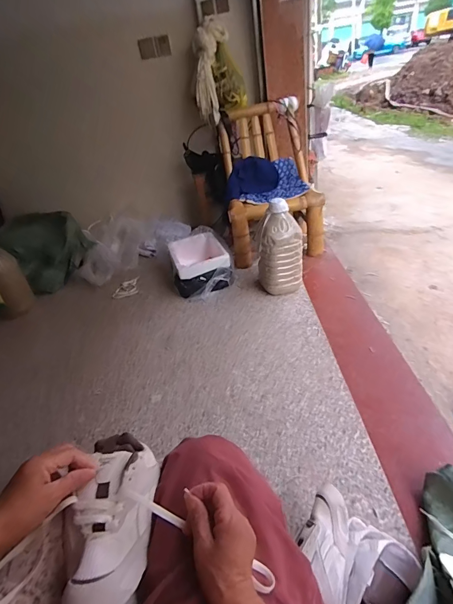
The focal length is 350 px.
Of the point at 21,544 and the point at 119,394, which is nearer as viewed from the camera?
the point at 21,544

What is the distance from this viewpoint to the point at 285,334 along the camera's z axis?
1.324 meters

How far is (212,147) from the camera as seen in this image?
194.8cm

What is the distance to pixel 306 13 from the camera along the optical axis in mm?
1712

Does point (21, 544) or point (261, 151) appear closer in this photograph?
point (21, 544)

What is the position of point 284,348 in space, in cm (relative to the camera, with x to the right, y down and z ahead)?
(21.2, 16.9, 126.8)

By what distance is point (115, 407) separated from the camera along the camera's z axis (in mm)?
1145

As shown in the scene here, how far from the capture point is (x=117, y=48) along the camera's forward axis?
1.701 metres

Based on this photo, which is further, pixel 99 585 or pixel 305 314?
pixel 305 314

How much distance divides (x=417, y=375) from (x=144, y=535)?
0.947 m

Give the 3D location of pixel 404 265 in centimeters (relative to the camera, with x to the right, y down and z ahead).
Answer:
(85.8, -17.4, 168.0)

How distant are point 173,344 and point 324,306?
2.076 feet

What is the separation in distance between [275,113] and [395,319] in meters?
1.155

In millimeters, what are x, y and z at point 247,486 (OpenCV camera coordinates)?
(30, 257, 486)

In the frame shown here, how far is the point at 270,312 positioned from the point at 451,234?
4.182 feet

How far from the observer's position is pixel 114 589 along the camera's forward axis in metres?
0.380

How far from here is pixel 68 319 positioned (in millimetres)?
1548

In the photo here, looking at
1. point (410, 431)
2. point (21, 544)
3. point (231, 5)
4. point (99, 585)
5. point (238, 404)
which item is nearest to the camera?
point (99, 585)

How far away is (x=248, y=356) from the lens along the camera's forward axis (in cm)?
126.0

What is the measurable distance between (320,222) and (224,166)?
547 millimetres

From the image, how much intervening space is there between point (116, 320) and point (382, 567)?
124.4cm

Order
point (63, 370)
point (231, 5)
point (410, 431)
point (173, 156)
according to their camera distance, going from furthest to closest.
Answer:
point (173, 156) → point (231, 5) → point (63, 370) → point (410, 431)

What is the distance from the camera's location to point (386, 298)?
1.484 meters
